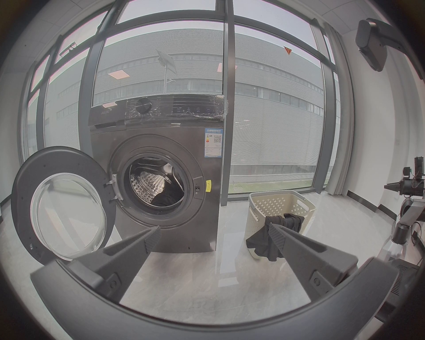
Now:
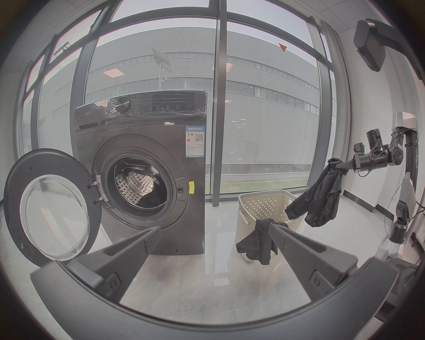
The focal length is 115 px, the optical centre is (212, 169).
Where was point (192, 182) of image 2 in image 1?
[209, 181]
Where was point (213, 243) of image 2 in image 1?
[223, 241]
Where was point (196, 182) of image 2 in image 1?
[213, 180]
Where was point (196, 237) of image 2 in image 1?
[209, 234]
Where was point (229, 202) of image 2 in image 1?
[237, 202]
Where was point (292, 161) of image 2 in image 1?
[298, 162]
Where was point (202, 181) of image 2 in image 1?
[218, 180]
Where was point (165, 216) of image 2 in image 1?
[181, 214]
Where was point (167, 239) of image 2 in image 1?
[180, 236]
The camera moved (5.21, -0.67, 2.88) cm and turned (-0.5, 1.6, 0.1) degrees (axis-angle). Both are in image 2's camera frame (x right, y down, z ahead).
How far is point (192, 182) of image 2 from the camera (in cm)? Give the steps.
Match in image 1: (209, 181)
Lens distortion: small
Without the rotation = (209, 181) rotated by (0.5, -1.6, -0.1) degrees = (206, 180)
Disparity in x = 206 − 192 = 14 px
Pixels from centre = 206 − 212 = -6 px
Depth = (focal length × move right − pixels from centre × move ahead) / disparity = (115 × 5.21 − (-6) × 2.88) / 14 = (599.15 − (-17.28)) / 14 = 616.43 / 14 = 44.0 cm
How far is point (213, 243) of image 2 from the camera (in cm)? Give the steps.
Match in image 1: (223, 241)
Lens distortion: too large to triangulate
Estimated depth ≈ 69.2 cm
